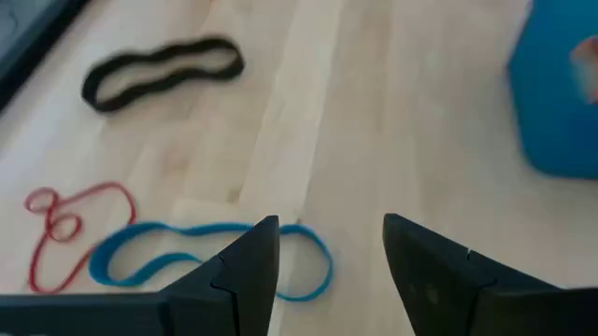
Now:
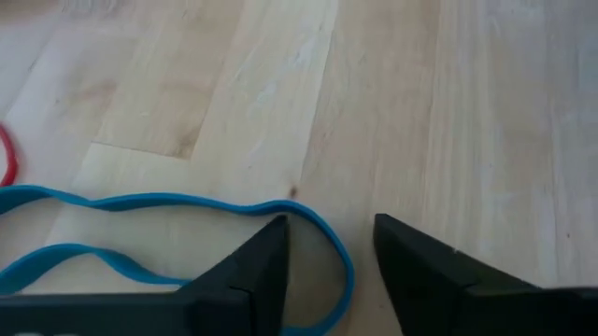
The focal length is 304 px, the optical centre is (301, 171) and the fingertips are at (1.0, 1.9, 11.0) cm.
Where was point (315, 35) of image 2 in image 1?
[310, 126]
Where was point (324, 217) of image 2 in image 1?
[318, 233]
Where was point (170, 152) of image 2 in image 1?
[225, 200]
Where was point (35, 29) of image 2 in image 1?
[141, 127]
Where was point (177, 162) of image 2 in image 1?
[230, 205]
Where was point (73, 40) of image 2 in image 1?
[163, 133]
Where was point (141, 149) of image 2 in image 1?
[208, 200]
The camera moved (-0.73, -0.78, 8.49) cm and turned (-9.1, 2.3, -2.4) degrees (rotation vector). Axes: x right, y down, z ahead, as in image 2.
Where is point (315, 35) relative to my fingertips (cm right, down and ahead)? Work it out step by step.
Match in image 1: (310, 126)
Lens distortion: small
Without the rotation = (310, 126) rotated by (9.1, -2.3, 2.4) degrees = (301, 75)
Parallax in y = 75 − 35 = 40 px
Pixels from centre = 75 − 171 = -96 px
Depth = (focal length × move down − pixels from centre × move ahead) ÷ parallax = (304 × (-0.78) − (-96) × 8.49) ÷ 40 = (-237.12 − (-815.04)) ÷ 40 = 577.92 ÷ 40 = 14.4 cm
Right of the camera = (x − centre x) × depth ÷ focal length = (315 − 301) × 14.4 ÷ 304 = 0.7 cm
Down from the camera = (y − centre y) × depth ÷ focal length = (35 − 171) × 14.4 ÷ 304 = -6.4 cm
Offset = (right, down, depth) − fingertips = (0.7, -6.4, 14.4) − (1.0, 1.9, 11.0) = (-0.3, -8.3, 3.4) cm
Would the fingertips close on that exact spot? no
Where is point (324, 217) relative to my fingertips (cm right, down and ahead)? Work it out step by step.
Match in image 1: (318, 233)
Lens distortion: small
Without the rotation = (318, 233) rotated by (9.1, -2.3, 2.4) degrees = (304, 184)
Parallax in y = 184 − 217 = -33 px
Pixels from centre = 184 − 171 = 13 px
Depth = (focal length × move down − pixels from centre × move ahead) ÷ parallax = (304 × (-0.78) − 13 × 8.49) ÷ (-33) = (-237.12 − 110.37) ÷ (-33) = -347.49 ÷ (-33) = 10.5 cm
Right of the camera = (x − centre x) × depth ÷ focal length = (324 − 301) × 10.5 ÷ 304 = 0.8 cm
Down from the camera = (y − centre y) × depth ÷ focal length = (217 − 171) × 10.5 ÷ 304 = 1.6 cm
Offset = (right, down, depth) − fingertips = (0.8, 1.6, 10.5) − (1.0, 1.9, 11.0) = (-0.2, -0.3, -0.5) cm
Would the fingertips close on that exact spot? yes
